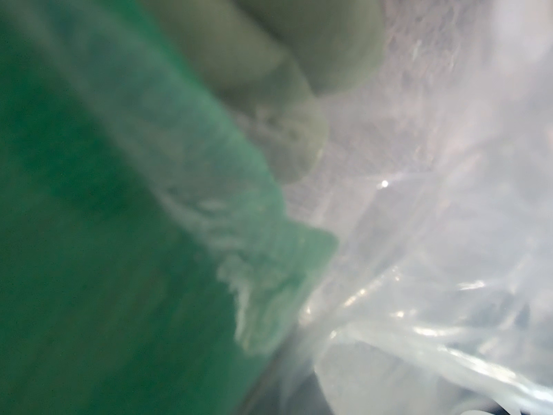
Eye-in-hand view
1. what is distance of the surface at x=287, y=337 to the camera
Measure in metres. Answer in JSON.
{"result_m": 0.081}
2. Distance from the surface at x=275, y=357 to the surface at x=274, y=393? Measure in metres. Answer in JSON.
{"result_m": 0.009}
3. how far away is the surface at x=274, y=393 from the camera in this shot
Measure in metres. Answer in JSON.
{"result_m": 0.071}
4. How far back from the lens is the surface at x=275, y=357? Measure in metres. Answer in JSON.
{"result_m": 0.073}
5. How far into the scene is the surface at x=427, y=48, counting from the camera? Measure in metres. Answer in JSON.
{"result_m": 0.090}
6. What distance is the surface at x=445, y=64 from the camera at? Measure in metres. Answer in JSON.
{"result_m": 0.097}
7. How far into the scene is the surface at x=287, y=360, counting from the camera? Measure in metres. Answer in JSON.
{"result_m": 0.071}
